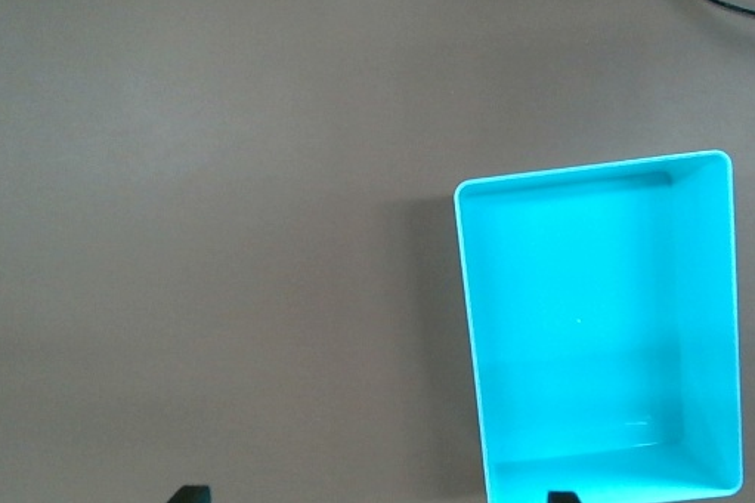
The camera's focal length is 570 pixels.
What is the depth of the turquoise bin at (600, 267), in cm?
54.7
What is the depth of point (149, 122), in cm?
58.4
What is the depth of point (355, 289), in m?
0.609
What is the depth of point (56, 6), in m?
0.567
